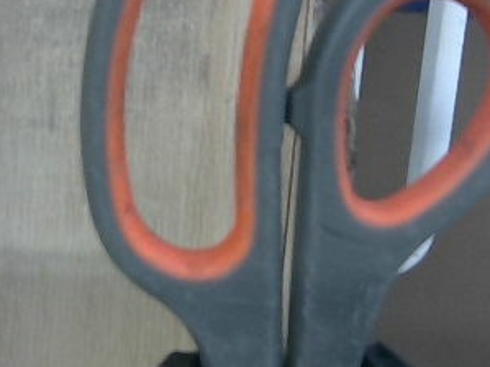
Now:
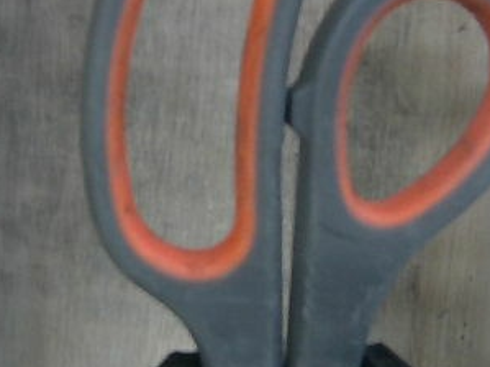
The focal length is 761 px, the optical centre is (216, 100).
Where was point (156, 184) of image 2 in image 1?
out of view
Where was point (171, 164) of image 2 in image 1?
out of view
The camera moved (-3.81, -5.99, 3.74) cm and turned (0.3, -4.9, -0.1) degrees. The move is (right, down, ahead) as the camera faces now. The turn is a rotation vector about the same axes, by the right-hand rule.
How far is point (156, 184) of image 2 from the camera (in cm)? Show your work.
Same point in image 1: out of view, so can't triangulate
Estimated depth ~ 21.2 cm
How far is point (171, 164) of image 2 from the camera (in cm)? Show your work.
Same point in image 1: out of view, so can't triangulate
Estimated depth ~ 21.1 cm
